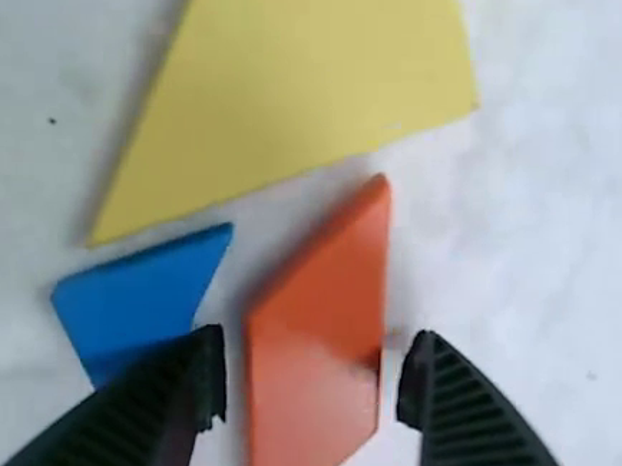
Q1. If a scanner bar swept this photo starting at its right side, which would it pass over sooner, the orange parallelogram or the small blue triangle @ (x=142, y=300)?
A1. The orange parallelogram

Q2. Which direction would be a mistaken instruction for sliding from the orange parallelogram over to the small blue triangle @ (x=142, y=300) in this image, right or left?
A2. Right

